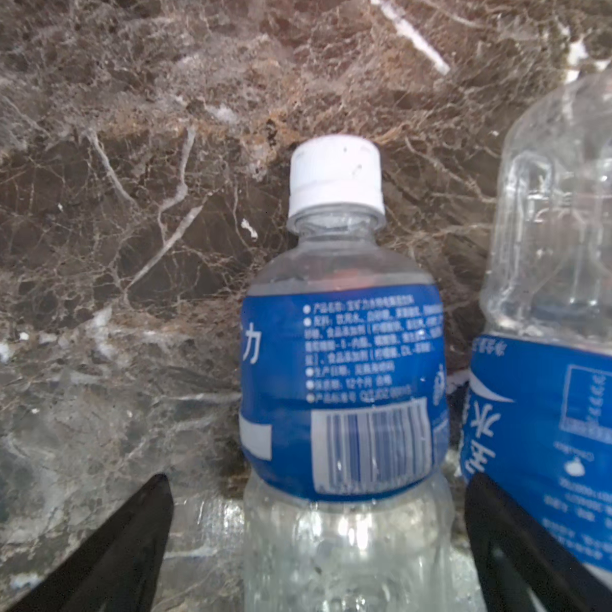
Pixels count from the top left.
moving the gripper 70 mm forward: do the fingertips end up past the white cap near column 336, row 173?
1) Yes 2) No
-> 1)
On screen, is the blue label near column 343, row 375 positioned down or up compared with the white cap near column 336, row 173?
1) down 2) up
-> 1)
